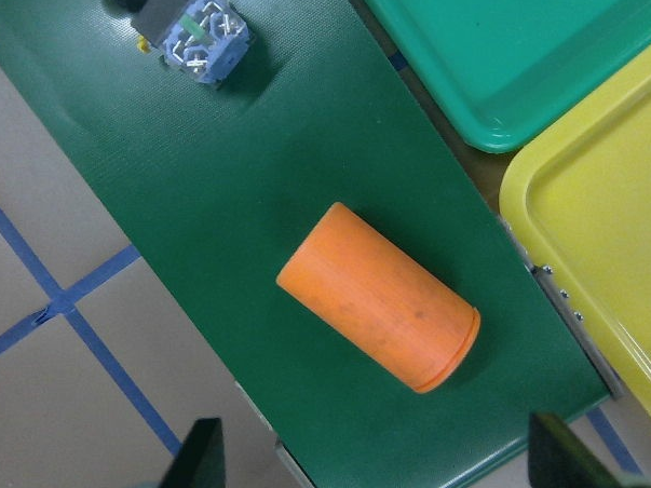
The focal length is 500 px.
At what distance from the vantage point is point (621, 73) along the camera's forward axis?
10.38 inches

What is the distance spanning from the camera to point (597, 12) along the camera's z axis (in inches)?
11.17

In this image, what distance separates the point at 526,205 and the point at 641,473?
0.202 meters

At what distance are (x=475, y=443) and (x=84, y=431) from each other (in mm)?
253

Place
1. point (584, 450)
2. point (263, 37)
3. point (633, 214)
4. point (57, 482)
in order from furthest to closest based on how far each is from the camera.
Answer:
point (57, 482)
point (633, 214)
point (263, 37)
point (584, 450)

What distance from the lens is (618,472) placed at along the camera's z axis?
1.056 feet

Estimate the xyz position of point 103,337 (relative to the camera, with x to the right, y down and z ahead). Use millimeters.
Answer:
(-144, 60, 327)

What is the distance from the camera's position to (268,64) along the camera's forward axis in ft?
0.761

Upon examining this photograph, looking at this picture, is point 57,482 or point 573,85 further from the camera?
point 57,482

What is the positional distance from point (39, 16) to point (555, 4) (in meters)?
0.271

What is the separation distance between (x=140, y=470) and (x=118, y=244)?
153mm

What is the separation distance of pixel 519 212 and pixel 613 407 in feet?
0.501

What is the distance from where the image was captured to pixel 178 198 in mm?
242

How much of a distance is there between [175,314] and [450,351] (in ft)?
0.612

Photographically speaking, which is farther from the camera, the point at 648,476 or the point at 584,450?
the point at 648,476

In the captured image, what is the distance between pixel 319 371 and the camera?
0.251 m

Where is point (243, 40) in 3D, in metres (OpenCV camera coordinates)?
(-0.036, -0.088, 0.219)

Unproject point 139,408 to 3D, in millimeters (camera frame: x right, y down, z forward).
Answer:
(-122, 109, 333)

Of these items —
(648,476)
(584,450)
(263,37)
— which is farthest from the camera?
(648,476)

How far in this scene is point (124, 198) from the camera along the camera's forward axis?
0.798 ft

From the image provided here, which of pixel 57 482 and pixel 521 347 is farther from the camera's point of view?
pixel 57 482

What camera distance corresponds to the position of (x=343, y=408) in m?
0.253

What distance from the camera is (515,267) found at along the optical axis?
0.239m
